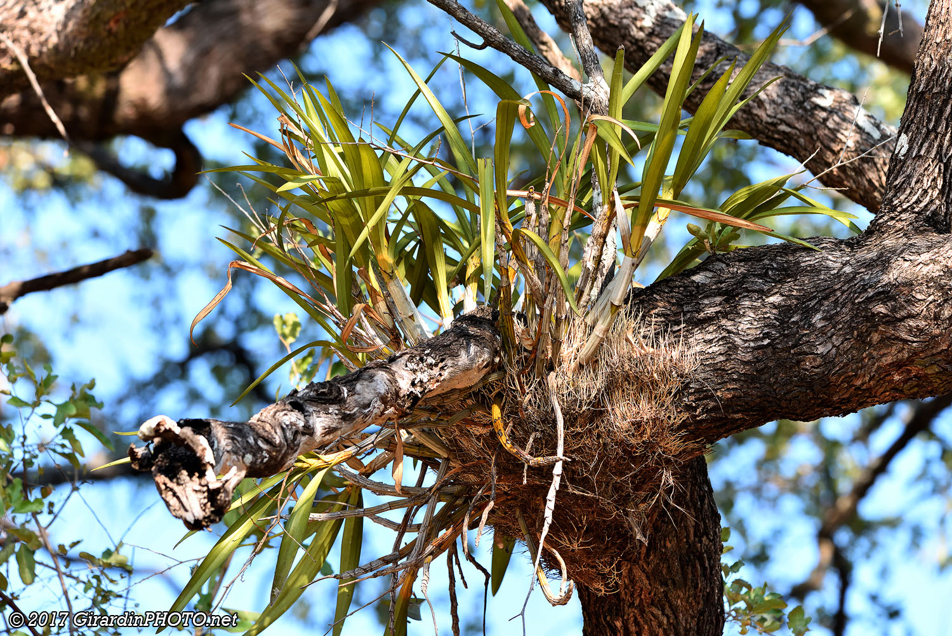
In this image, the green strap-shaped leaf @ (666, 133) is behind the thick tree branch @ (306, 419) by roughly 20 centimetres.
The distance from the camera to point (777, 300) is 126 centimetres.
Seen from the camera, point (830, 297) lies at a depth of 121 centimetres.
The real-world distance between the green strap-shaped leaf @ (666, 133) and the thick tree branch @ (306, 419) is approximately 50 centimetres.
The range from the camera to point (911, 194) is 129 centimetres.
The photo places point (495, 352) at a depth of 122 centimetres.
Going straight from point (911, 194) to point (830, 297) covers 19 centimetres.
